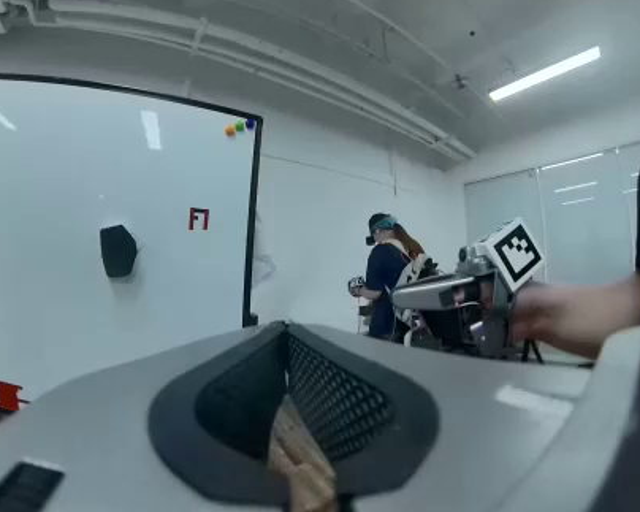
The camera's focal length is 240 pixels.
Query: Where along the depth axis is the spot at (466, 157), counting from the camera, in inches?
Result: 125.2 inches
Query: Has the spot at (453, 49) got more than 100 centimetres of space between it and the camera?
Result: Yep
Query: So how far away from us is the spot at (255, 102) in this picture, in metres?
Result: 1.867 metres
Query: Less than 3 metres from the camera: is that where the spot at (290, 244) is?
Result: Yep
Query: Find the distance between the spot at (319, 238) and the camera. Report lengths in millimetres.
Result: 2287 millimetres
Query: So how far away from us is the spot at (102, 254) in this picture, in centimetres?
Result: 39.9 centimetres
